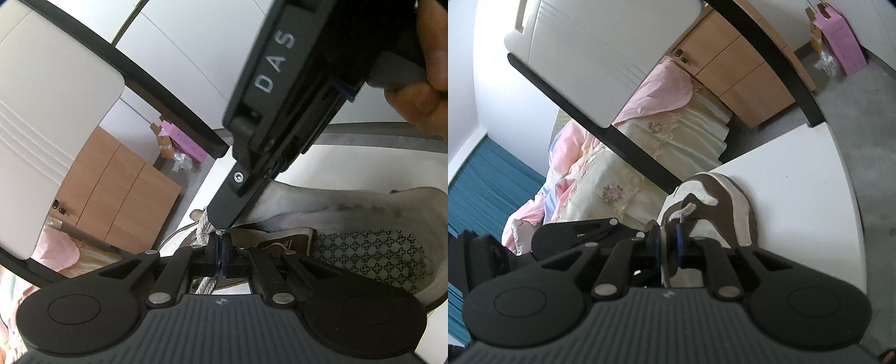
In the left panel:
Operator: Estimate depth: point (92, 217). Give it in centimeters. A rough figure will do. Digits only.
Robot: 102
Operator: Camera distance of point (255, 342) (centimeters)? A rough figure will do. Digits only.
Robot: 4
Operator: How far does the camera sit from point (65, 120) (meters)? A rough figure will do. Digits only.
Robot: 0.18
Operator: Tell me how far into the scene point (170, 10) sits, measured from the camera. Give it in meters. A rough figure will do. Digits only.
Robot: 0.60
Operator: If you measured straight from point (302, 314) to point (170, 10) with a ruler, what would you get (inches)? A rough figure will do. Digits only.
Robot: 38
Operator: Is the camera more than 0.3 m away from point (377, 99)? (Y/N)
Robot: Y
